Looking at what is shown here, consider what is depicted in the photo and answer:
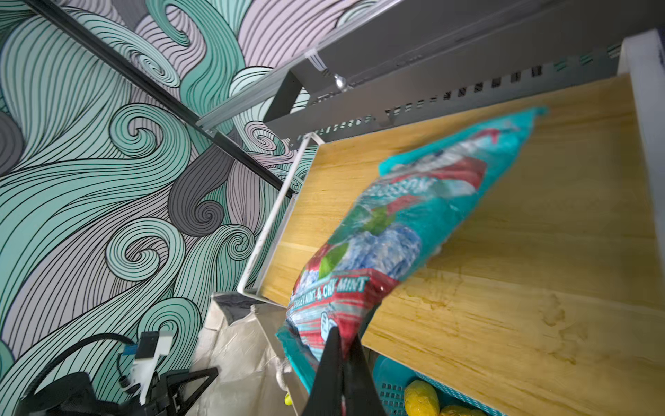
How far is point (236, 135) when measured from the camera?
0.765m

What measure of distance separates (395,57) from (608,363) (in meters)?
0.342

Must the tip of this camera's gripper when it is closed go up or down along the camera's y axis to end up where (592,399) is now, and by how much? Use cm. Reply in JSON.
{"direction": "down", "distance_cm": 2.8}

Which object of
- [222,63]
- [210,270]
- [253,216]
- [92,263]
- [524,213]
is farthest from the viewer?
[253,216]

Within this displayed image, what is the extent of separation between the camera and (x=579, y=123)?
6.03 inches

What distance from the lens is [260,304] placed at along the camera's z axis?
13.02 inches

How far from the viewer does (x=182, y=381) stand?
0.404 m

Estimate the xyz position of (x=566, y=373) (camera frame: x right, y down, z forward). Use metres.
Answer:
(0.104, 0.073, 0.108)

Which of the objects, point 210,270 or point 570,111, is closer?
point 570,111

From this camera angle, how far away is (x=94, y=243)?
0.582 metres

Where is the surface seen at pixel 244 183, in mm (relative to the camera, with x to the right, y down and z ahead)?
(-363, -74, 872)

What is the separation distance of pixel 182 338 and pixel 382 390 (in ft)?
2.214

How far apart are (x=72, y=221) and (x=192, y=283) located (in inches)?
12.66

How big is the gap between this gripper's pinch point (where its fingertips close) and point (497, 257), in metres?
0.112

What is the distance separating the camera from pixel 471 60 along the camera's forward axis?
181mm

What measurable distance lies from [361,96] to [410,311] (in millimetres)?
197

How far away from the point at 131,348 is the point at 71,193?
42.0 centimetres

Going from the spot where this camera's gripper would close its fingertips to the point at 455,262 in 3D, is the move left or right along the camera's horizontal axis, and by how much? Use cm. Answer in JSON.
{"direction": "right", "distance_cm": 7.8}

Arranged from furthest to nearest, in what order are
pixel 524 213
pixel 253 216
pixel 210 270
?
pixel 253 216, pixel 210 270, pixel 524 213

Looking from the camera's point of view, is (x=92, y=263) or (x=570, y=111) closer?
(x=570, y=111)

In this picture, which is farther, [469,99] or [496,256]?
[469,99]

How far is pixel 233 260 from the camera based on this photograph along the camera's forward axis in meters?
0.843

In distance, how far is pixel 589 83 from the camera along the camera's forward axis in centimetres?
16.2

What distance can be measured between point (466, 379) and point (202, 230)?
32.54 inches

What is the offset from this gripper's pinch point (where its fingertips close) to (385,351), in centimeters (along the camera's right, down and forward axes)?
(3.1, 4.3, 6.5)

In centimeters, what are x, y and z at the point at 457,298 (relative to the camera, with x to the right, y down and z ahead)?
(7.3, 5.5, 14.8)

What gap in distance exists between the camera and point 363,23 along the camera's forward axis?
306 millimetres
